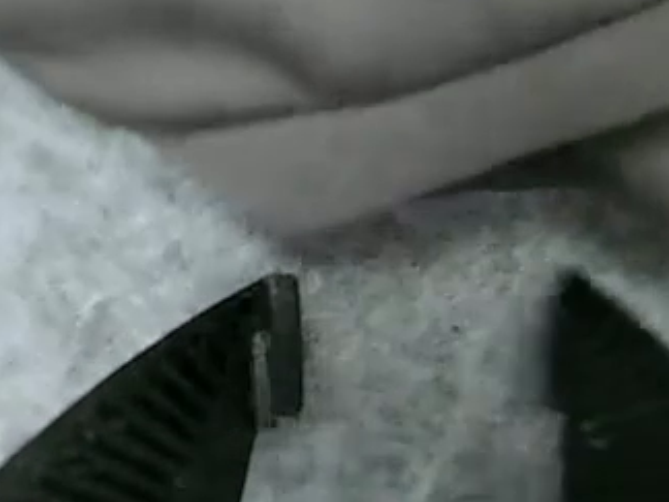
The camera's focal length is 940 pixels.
Work out how far the spot at (634, 201) is from the camera's viewpoint. No need to be exact. -> The depth is 130 mm.
Tell me the distance from the viewpoint to the spot at (186, 346). No need to be exact. -> About 115 mm from the camera.
Does the spot at (667, 38) fall at a range of less than 180 mm from the camera? Answer yes or no. -> yes
Which is farther from the spot the photo was taken from, the spot at (577, 343) or the spot at (546, 459)? -> The spot at (546, 459) is deeper.
How far away from the viewer does the spot at (548, 9) sit? No need to be exact. -> 119 mm from the camera.
please estimate depth for the spot at (7, 238)
No need to be exact. -> Roughly 119 mm from the viewpoint.
